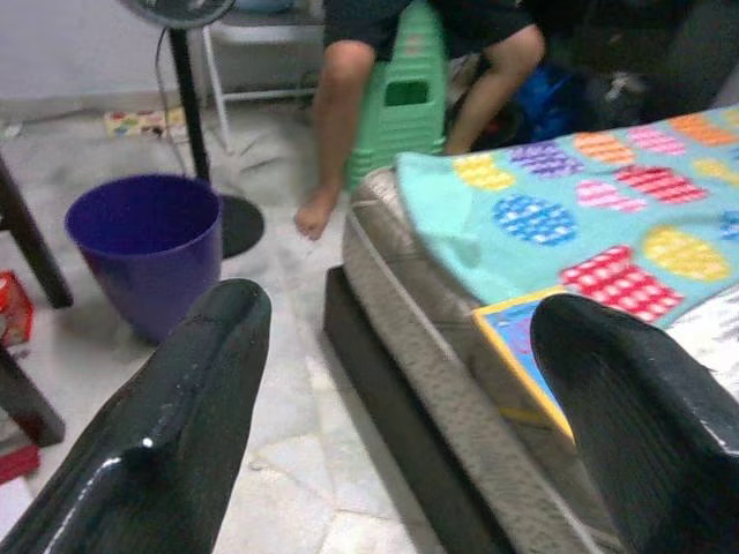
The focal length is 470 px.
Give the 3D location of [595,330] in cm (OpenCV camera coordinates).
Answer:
(3.9, 1.0, 8.3)

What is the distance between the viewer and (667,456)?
6.1 cm

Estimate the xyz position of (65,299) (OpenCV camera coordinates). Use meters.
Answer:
(-0.716, 0.057, 1.096)

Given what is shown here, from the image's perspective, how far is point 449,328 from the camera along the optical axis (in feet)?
2.130

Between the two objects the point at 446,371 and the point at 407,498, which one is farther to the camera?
the point at 407,498

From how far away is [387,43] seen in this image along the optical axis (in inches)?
46.69

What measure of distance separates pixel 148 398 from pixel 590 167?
1043 millimetres

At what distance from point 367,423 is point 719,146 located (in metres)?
1.035

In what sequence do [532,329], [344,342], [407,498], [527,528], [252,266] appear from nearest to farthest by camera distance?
[532,329]
[527,528]
[407,498]
[344,342]
[252,266]

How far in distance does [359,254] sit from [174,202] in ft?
1.517

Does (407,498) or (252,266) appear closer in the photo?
(407,498)

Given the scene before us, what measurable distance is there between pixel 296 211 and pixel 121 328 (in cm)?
60.3

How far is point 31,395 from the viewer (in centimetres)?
79.9

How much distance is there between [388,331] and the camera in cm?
82.0

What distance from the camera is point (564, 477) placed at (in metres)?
0.506

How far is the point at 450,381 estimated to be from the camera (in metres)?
0.662

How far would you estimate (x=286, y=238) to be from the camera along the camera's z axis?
1.362 metres

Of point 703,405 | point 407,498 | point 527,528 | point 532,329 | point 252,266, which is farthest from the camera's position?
point 252,266

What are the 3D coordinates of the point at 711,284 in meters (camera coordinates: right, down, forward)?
(0.525, 0.015, 0.722)

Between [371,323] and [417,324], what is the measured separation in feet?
0.673

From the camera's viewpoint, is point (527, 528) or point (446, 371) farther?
point (446, 371)

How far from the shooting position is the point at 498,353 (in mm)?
555

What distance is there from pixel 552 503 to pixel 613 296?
1.025ft
